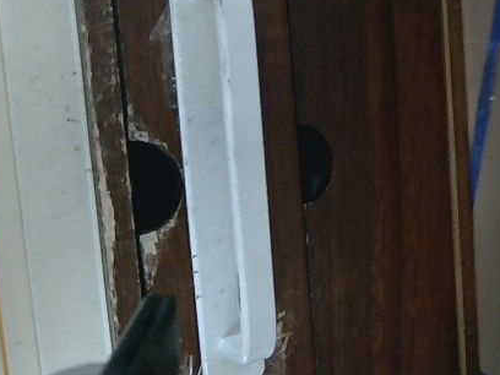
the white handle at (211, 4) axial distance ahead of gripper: 9 centimeters
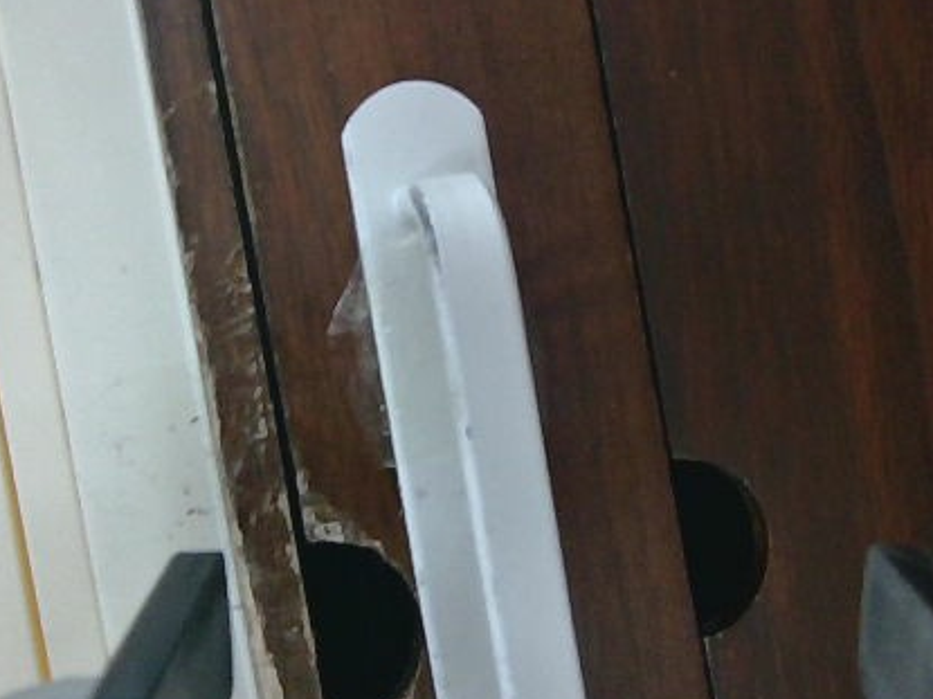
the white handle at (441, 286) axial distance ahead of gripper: 3 centimeters
